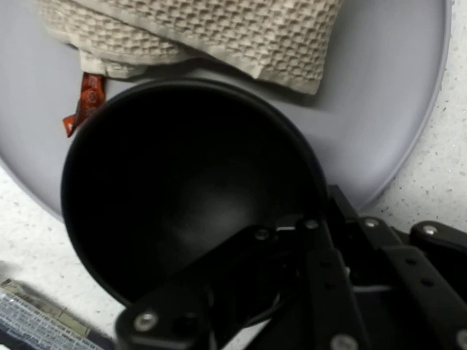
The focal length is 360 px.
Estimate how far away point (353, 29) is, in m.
0.205
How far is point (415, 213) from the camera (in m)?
0.241
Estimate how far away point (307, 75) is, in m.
0.182
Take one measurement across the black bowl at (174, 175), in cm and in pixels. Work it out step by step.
Real size ≈ 10.4 cm
Opposite edges: (66, 227), (287, 119)
Apparent size = sqrt((287 - 66)^2 + (227 - 119)^2) = 246 px
